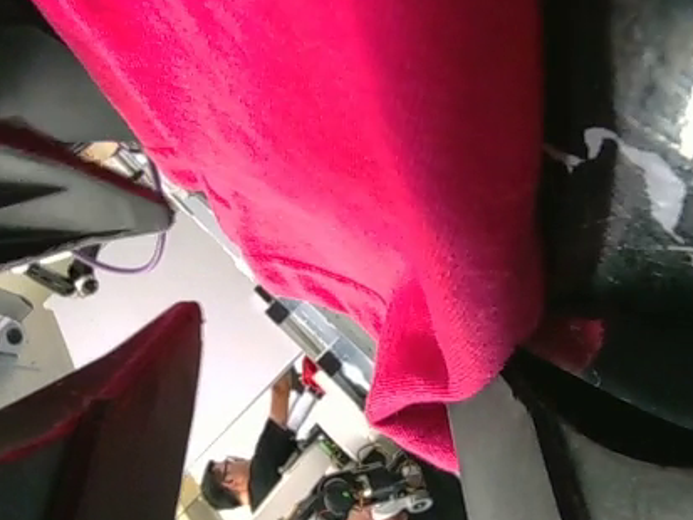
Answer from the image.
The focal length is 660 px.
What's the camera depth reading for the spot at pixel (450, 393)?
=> It's 11.2 cm away.
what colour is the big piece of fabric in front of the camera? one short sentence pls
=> The fabric is pinkish red.
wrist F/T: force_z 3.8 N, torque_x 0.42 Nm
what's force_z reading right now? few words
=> force_z is 3.8 N
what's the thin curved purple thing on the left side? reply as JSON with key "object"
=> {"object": "cable"}
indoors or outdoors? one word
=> Indoors
